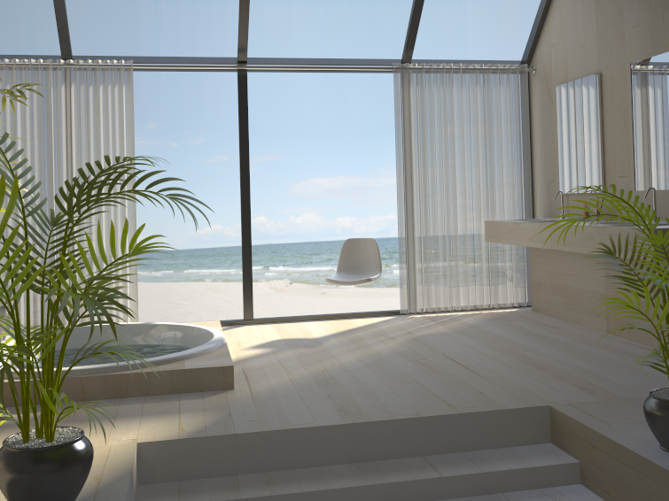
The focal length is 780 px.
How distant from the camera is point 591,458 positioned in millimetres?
3302

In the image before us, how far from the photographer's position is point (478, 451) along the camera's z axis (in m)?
3.58

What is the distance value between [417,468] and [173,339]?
2555 millimetres

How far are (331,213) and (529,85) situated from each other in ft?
33.4

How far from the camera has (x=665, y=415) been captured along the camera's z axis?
2.87 meters

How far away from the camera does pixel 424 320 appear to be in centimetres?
628

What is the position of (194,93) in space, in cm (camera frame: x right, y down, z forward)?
(-292, -328, 1621)

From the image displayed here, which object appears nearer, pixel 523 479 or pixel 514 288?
pixel 523 479

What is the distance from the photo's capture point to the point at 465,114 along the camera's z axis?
6.52 metres

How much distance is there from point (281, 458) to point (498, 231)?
3.36 metres

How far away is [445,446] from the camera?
357cm

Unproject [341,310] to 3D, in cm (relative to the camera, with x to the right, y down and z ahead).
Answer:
(16, 126, 1687)

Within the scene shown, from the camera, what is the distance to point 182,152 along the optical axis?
16.2 m

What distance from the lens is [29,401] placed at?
2568 millimetres

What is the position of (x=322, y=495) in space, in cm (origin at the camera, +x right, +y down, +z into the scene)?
(-5, 96, 320)

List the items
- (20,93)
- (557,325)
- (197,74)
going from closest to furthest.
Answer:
(20,93) < (557,325) < (197,74)

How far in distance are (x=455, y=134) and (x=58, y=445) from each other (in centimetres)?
465

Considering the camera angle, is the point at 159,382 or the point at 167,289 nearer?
the point at 159,382

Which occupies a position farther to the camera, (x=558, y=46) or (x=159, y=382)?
(x=558, y=46)

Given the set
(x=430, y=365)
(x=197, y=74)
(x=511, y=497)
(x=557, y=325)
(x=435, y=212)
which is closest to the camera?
(x=511, y=497)

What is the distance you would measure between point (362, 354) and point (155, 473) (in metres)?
1.92

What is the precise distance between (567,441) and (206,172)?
1360 centimetres

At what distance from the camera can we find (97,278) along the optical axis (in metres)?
2.42
